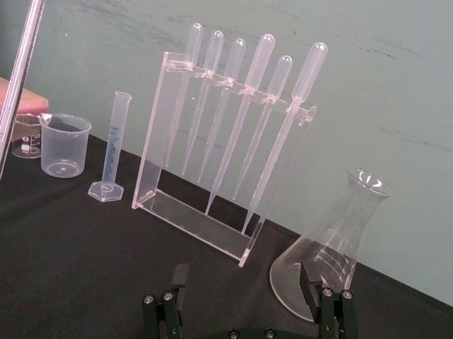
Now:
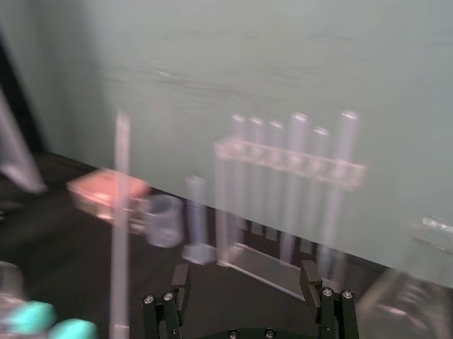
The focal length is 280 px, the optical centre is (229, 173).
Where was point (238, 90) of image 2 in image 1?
[179, 42]
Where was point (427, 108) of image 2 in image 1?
[350, 105]
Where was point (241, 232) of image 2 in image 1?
[159, 181]
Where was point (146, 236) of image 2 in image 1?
[36, 163]
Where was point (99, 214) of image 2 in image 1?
out of view
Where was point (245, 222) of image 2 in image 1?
[165, 172]
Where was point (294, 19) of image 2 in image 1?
out of view
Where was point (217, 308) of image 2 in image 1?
[121, 249]
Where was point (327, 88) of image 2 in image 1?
[270, 64]
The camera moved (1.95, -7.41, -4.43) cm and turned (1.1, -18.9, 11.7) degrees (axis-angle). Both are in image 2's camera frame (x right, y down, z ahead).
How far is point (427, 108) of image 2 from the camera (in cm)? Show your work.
Match in image 1: (350, 105)
Lens distortion: small
Without the rotation = (350, 105) rotated by (-1.1, 18.9, -11.7) degrees = (460, 57)
Parallax in y = 57 − 108 = -51 px
Pixels from centre = 57 − 173 = -116 px
Depth = (focal length × move down − pixels from centre × move ahead) / parallax = (280 × (-7.41) − (-116) × (-4.43)) / (-51) = (-2074.8 − 513.88) / (-51) = -2588.68 / (-51) = 50.8 cm
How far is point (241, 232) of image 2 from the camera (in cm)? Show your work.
Match in image 1: (159, 181)
Lens distortion: small
Without the rotation = (159, 181) rotated by (-1.1, 18.9, -11.7) degrees = (256, 190)
Parallax in y = 190 − 232 = -42 px
Pixels from centre = 190 − 173 = 17 px
Depth = (focal length × move down − pixels from centre × move ahead) / parallax = (280 × (-7.41) − 17 × (-4.43)) / (-42) = (-2074.8 − (-75.31)) / (-42) = -1999.49 / (-42) = 47.6 cm
